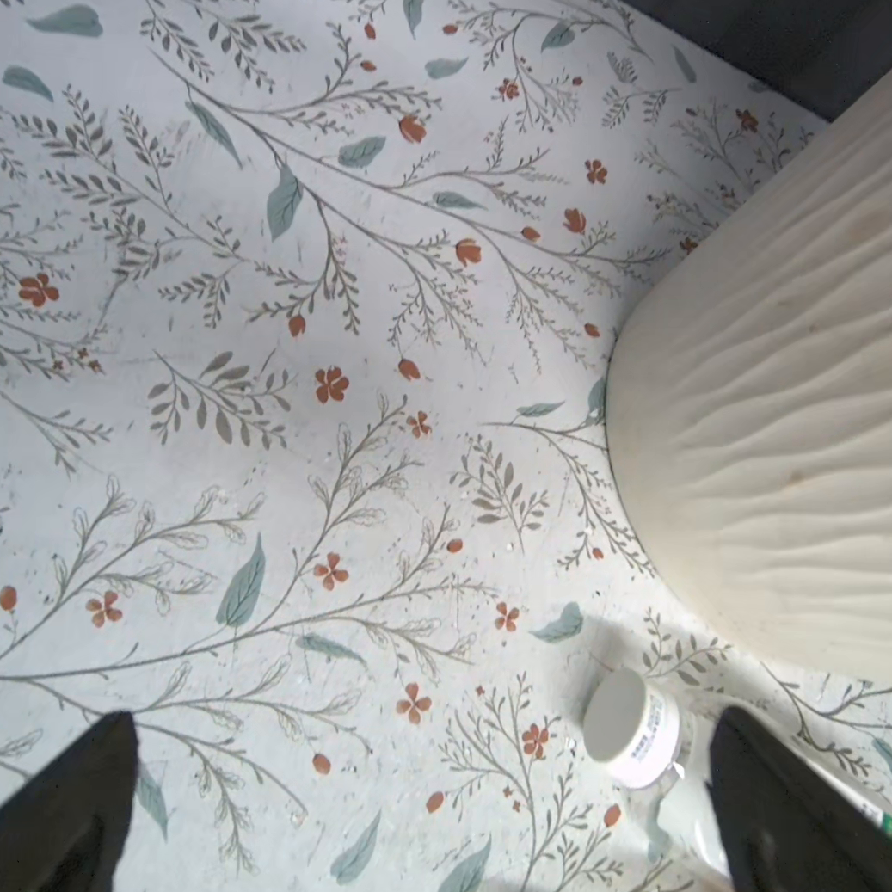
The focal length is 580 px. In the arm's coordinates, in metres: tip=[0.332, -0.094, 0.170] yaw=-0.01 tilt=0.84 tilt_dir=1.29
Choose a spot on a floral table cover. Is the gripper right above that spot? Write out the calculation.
Floral table cover: at (137, 235)
Where the gripper would land: (306, 677)
Error right in the image: about -0.087 m
Error up in the image: about 0.176 m
Image right, in the arm's axes = (cos(yaw), sin(yaw)) = (cos(-0.01), sin(-0.01)) = (1.000, -0.010)
Image up, in the arm's axes = (-sin(yaw), cos(yaw)) = (0.010, 1.000)
Move = error right * image right + error up * image up = -0.087 * (1.000, -0.010) + 0.176 * (0.010, 1.000) = (-0.085, 0.177) m
Goal = tip + move = (0.332, -0.094) + (-0.085, 0.177) = (0.247, 0.083) m
Distance to move = sqrt((-0.085)^2 + 0.177^2) = 0.196 m
Lined up (within 0.02 m)? 0.196 >= 0.02, so no
